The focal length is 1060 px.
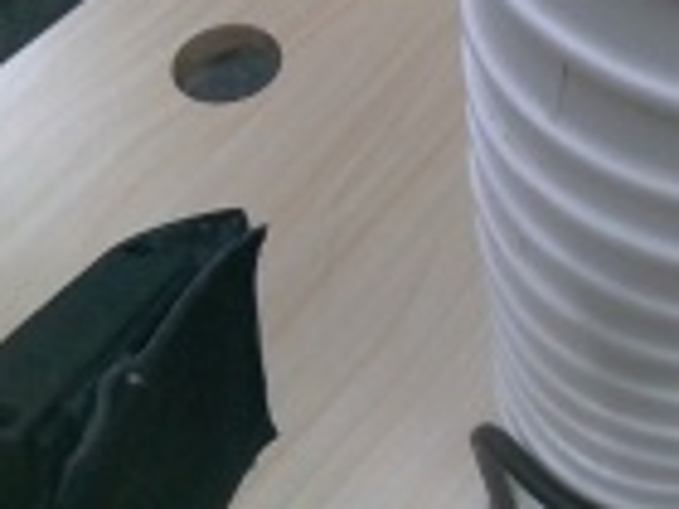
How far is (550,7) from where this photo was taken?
0.123 meters

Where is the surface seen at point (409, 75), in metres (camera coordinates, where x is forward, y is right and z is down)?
(0.481, 0.033, -0.082)

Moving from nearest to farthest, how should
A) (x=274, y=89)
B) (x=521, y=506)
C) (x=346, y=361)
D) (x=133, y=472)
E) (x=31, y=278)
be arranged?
(x=133, y=472), (x=521, y=506), (x=346, y=361), (x=31, y=278), (x=274, y=89)

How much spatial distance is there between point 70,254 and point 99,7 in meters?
0.142

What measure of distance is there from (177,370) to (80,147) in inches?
16.34

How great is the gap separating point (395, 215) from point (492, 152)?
0.918ft

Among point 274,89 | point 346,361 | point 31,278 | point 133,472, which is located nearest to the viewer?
point 133,472

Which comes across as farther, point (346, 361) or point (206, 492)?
point (346, 361)

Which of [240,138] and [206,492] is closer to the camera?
[206,492]

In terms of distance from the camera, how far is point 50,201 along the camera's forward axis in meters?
0.470

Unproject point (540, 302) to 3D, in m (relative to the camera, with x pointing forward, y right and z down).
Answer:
(0.174, 0.034, 0.008)

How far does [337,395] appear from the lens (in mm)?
399

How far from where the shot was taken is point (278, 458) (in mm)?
390

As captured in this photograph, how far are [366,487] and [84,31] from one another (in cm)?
26.8

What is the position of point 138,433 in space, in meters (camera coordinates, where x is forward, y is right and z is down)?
(0.080, -0.014, 0.013)

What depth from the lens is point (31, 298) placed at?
44.5 cm

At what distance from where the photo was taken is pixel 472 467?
0.375 m

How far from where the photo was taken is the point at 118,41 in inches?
20.40

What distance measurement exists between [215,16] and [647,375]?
0.387 meters

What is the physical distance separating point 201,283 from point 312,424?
1.023 feet

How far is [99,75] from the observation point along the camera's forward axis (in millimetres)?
506

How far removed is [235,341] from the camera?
0.312 feet
